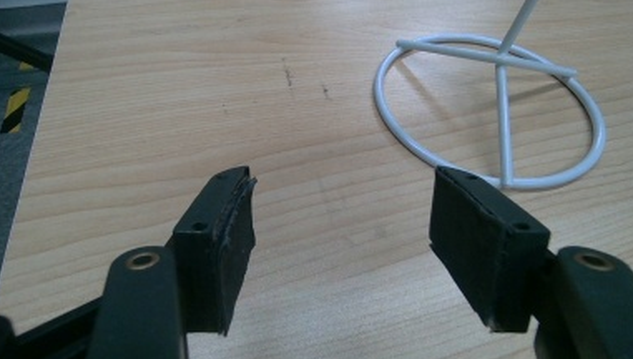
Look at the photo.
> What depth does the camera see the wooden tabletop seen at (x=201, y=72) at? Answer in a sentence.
I'd estimate 23.2 cm.
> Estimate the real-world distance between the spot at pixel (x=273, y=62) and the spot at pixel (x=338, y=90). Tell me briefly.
Best guess: 5.0 cm.
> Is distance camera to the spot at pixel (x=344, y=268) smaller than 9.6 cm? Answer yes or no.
No.
